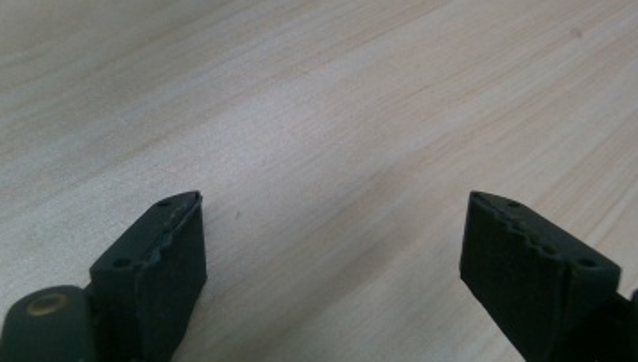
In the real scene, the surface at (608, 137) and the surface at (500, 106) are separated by 2 inches, point to point.
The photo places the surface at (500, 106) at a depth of 6 inches.
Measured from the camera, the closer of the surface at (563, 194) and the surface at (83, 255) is the surface at (83, 255).
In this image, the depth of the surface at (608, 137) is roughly 7 inches.
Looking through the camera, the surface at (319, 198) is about 5 inches away.
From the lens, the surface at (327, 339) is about 4 inches away.
